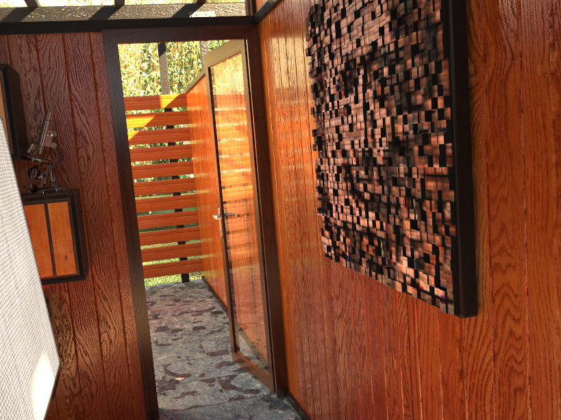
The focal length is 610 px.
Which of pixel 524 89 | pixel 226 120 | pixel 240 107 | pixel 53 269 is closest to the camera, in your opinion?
pixel 524 89

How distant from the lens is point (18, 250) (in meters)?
0.57

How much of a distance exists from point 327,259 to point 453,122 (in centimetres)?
115

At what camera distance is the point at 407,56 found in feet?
4.64

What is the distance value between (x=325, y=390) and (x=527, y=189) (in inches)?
64.9

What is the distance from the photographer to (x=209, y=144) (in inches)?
198

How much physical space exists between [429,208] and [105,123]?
194 centimetres

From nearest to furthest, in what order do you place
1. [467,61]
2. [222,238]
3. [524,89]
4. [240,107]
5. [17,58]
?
[524,89] → [467,61] → [17,58] → [240,107] → [222,238]

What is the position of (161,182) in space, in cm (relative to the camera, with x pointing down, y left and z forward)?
(-27, 121, 616)

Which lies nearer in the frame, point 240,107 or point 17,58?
point 17,58

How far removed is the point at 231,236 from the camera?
362cm

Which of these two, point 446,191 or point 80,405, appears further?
point 80,405

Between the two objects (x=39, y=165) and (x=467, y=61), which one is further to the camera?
(x=39, y=165)

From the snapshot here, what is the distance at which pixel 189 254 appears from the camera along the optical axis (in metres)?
6.29

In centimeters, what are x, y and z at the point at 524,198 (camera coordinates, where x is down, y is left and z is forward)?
(-2, -47, 117)

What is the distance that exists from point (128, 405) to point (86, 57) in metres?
1.70

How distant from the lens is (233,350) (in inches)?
150

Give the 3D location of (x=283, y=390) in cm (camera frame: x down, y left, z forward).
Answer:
(96, -1, 321)

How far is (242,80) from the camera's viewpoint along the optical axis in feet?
10.5

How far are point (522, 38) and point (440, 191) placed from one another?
37 centimetres

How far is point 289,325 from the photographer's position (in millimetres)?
3047

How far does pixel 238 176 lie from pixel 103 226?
83 centimetres

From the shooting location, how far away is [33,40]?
9.11ft
